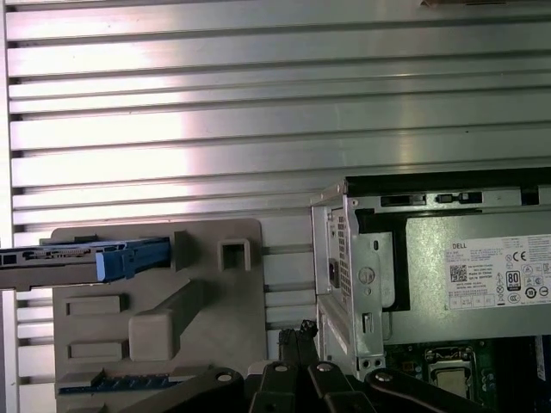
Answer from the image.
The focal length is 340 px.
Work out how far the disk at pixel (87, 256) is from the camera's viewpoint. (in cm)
Estimated at 20 centimetres.

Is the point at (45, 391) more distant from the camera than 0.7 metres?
no

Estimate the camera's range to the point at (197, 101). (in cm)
Maybe 36 centimetres.

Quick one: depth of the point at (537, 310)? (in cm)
20 centimetres.

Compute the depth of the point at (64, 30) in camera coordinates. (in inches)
The camera is 14 inches from the point at (64, 30).

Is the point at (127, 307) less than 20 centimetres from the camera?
no

